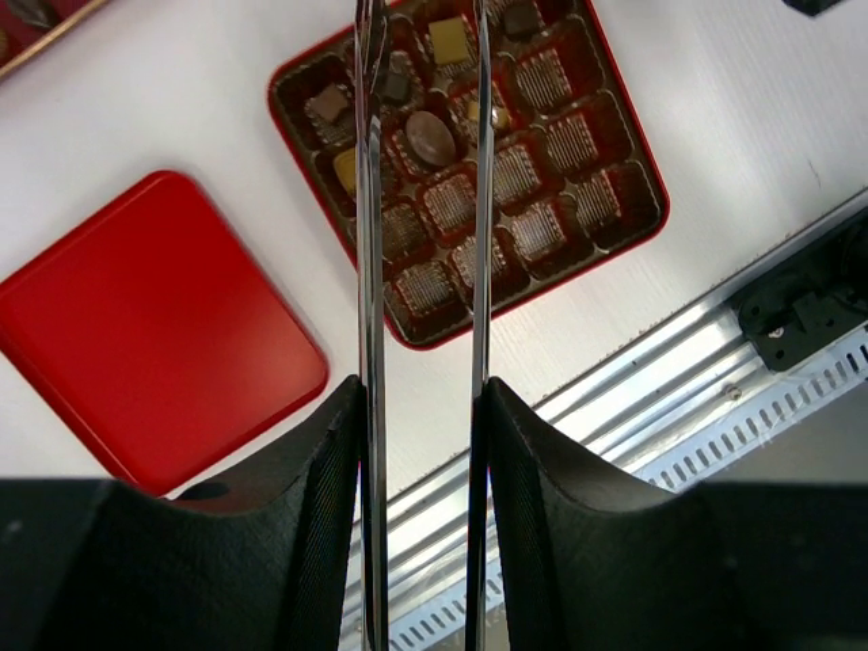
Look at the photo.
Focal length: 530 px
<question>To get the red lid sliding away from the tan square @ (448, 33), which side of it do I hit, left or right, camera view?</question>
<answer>right</answer>
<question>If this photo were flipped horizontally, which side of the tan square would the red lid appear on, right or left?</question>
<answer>right</answer>
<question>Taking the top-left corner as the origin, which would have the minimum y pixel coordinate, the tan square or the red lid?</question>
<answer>the tan square</answer>
